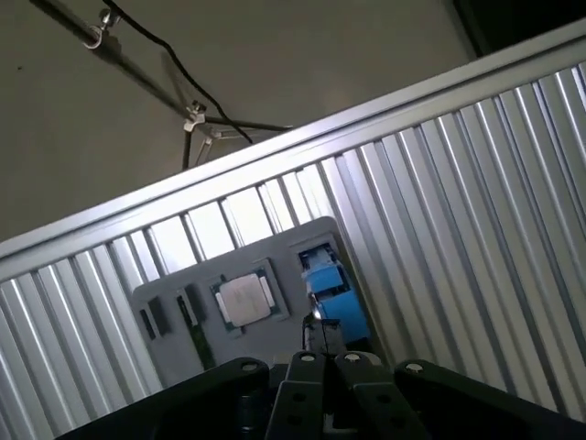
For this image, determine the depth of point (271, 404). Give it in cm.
About 11.0 centimetres.
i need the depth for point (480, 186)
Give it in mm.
About 348 millimetres.
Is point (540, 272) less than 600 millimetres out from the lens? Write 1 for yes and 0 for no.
1
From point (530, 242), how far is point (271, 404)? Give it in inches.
About 13.2 inches.
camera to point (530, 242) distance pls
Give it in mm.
About 346 millimetres.
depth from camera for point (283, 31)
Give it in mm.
About 1161 millimetres.
